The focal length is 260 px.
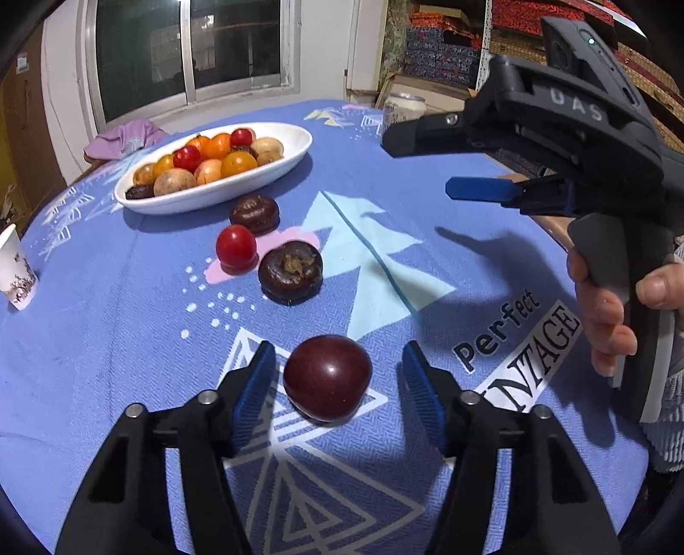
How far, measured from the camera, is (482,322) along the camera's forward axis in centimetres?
15.4

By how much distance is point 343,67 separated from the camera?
114.6 cm

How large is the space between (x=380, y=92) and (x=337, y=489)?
1.729 m

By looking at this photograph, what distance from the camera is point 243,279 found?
17.4 cm

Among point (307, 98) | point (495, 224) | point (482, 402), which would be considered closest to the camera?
point (482, 402)

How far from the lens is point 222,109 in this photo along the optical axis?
1.047 metres

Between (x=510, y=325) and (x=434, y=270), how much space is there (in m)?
0.071

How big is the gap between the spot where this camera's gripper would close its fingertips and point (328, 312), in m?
0.034

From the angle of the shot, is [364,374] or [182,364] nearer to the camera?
[364,374]

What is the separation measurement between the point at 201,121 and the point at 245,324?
4.515 feet

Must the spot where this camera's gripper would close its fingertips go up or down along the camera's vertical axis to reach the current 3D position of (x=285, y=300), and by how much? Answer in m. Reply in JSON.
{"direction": "up", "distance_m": 0.023}

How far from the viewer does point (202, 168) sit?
22.1cm

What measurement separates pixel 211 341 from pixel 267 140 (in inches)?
9.48

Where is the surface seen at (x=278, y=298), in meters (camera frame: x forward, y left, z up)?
(0.159, 0.036, -0.010)

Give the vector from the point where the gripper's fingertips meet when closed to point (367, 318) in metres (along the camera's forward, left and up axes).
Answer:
(0.026, -0.018, 0.012)

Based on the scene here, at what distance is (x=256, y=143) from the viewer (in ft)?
0.878

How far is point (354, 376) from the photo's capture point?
0.100 meters

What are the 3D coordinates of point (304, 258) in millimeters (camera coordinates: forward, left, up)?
(160, 20, 14)

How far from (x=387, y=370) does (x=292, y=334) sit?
0.057 m

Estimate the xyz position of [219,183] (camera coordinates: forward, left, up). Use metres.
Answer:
(0.191, 0.098, 0.081)

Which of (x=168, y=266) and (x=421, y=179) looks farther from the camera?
(x=421, y=179)

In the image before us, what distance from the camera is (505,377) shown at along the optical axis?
0.413 feet

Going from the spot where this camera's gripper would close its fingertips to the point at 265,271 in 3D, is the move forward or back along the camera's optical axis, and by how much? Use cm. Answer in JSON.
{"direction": "forward", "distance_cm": 2.5}

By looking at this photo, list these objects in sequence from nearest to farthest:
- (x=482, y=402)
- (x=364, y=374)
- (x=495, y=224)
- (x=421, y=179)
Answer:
(x=482, y=402)
(x=364, y=374)
(x=495, y=224)
(x=421, y=179)

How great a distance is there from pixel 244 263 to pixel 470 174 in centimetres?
33.1

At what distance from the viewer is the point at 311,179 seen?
277 millimetres

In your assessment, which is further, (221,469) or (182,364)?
(182,364)
